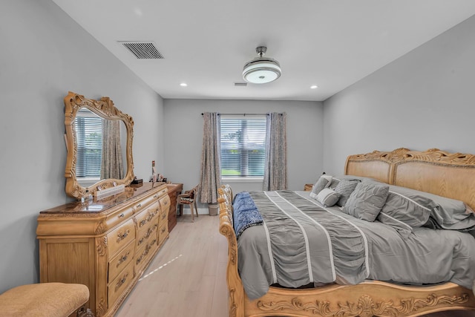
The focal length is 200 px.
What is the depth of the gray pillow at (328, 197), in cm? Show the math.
Opposite edges: (319, 191), (336, 203)
Physical size ≈ 27.0 cm
Size in the image = √((336 − 319)² + (203 − 191)²) = 21 px
Distance = focal length × physical size ÷ size in the image = 200 × 27.0 ÷ 21 = 257.1 cm
